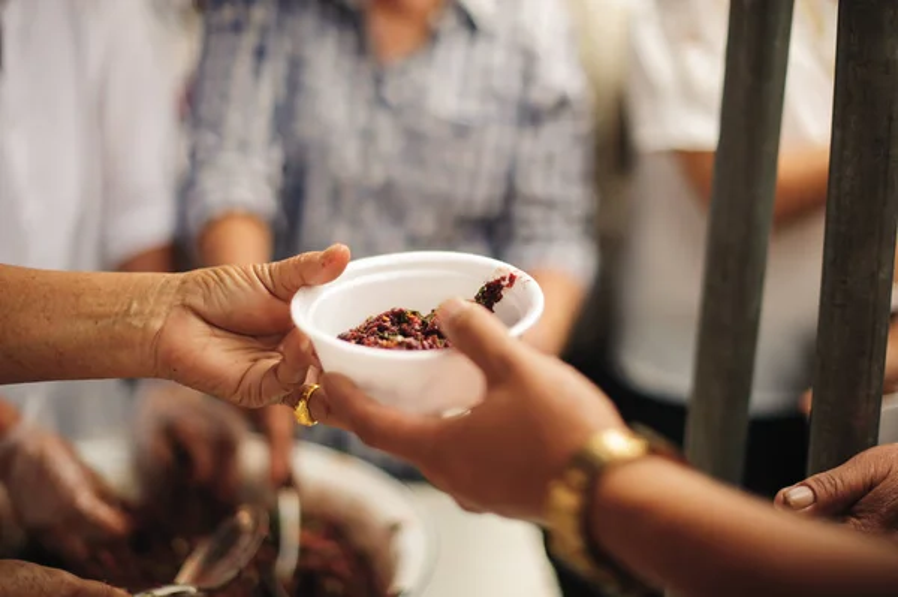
> Can you estimate how long the white plastic bowl is?
(A) 7 cm
(B) 12 cm
B
> depth of the white plastic bowl
(A) 37 cm
(B) 68 cm
B
> what is distance of the bowl rim at [401, 273] to the camera
(A) 68 cm
(B) 208 cm
(C) 143 cm
(D) 99 cm
A
